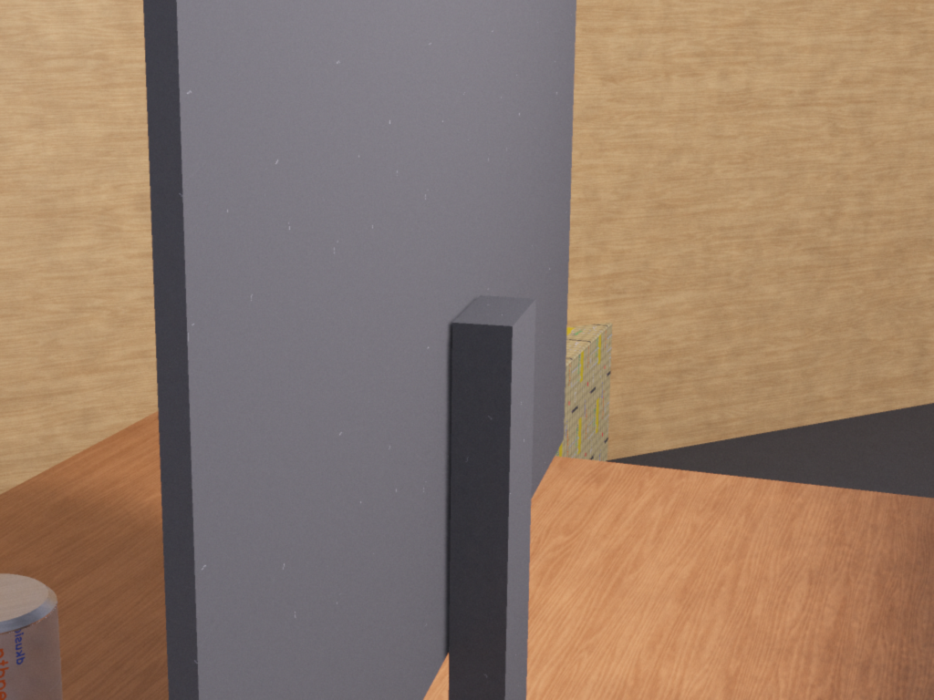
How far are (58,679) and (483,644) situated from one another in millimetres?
251

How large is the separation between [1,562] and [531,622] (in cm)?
38.8

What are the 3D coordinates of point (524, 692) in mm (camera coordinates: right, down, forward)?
(27, 159, 724)

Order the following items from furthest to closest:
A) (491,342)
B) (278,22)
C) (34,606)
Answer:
1. (34,606)
2. (491,342)
3. (278,22)

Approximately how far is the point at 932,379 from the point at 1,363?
8.780ft

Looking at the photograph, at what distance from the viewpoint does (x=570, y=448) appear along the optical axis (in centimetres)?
358.4

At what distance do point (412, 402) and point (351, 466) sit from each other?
0.264 feet

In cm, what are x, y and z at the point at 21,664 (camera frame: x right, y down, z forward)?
(-21.8, 15.4, 76.1)

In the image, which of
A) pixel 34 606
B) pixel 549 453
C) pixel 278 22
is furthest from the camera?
pixel 549 453

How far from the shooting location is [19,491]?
1.265 metres

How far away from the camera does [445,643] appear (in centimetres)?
67.1

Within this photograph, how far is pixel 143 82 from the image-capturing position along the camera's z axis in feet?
10.383

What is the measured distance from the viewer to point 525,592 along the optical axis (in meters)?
0.708

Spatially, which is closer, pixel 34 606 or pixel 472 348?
pixel 472 348

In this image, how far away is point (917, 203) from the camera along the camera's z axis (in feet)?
14.228

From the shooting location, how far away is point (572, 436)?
3590mm

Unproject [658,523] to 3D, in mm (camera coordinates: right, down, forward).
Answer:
(149, 135, 1212)

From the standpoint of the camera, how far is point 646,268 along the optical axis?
12.831 feet

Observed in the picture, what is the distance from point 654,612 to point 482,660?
0.399m

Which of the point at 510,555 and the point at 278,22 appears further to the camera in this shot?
the point at 510,555

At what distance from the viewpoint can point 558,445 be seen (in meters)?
0.963

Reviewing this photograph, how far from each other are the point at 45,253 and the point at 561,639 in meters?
2.354

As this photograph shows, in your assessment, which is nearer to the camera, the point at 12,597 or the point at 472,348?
the point at 472,348
